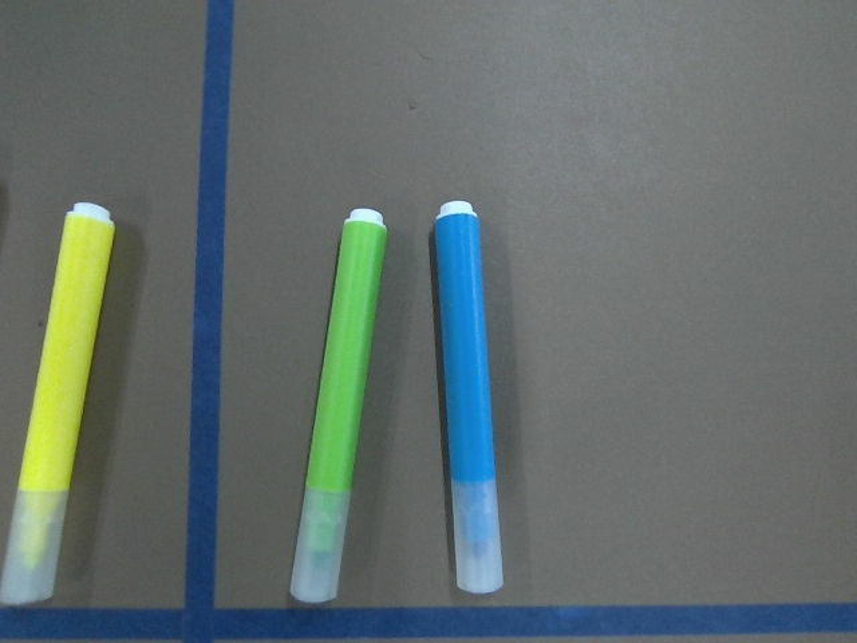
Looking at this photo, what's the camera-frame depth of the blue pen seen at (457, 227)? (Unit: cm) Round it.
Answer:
21cm.
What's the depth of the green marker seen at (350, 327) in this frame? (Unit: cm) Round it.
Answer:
21cm.
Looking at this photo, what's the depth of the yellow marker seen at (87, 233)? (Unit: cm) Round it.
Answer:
21cm.
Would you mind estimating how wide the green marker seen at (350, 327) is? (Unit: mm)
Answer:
14mm.
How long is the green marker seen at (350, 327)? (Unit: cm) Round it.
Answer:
13cm.
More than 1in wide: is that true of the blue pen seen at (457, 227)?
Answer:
No.
